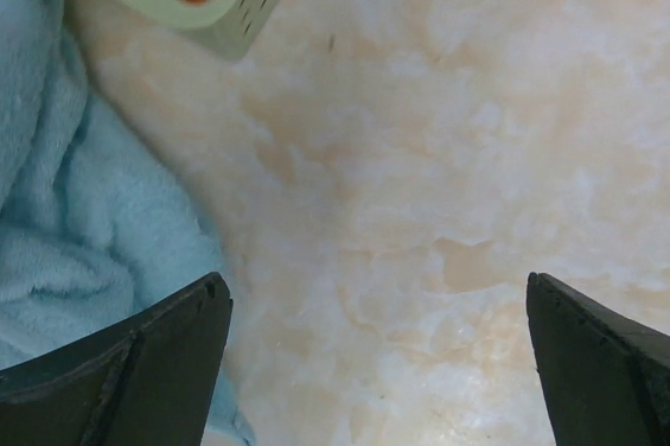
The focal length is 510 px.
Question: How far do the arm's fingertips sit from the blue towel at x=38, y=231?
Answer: Approximately 5.8 in.

